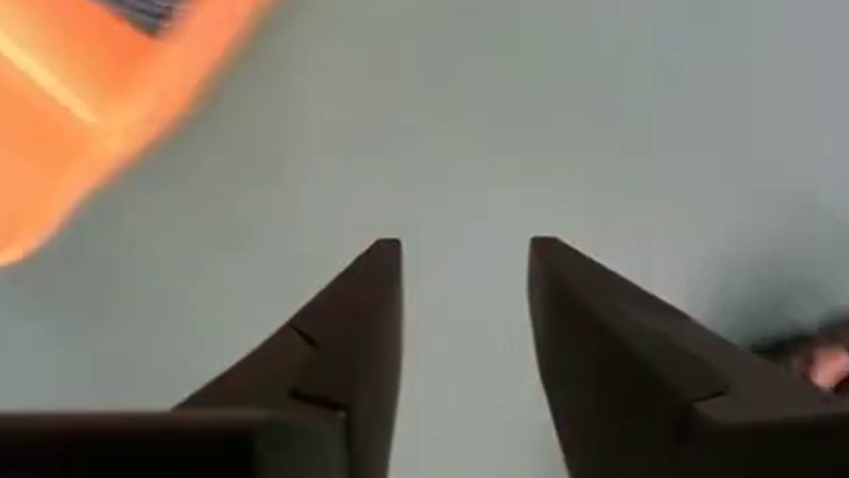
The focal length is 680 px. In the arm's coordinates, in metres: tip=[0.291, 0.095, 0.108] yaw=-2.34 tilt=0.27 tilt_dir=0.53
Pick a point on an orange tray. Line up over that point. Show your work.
Orange tray: pixel (17, 79)
Going straight down, the gripper lands at: (545, 114)
Error right in the picture: about -0.184 m
Error up in the picture: about 0.007 m
Picture right, in the arm's axes = (cos(yaw), sin(yaw)) = (cos(-2.34), sin(-2.34)) = (-0.696, -0.718)
Picture up, in the arm's axes = (-sin(yaw), cos(yaw)) = (0.718, -0.696)
Move = error right * picture right + error up * picture up = -0.184 * (-0.696, -0.718) + 0.007 * (0.718, -0.696) = (0.133, 0.127) m
Target = tip + move = (0.291, 0.095) + (0.133, 0.127) = (0.424, 0.222) m
Length of the move = sqrt(0.133^2 + 0.127^2) = 0.184 m
Lined up to begin with (within 0.02 m)? 0.184 >= 0.02, so no
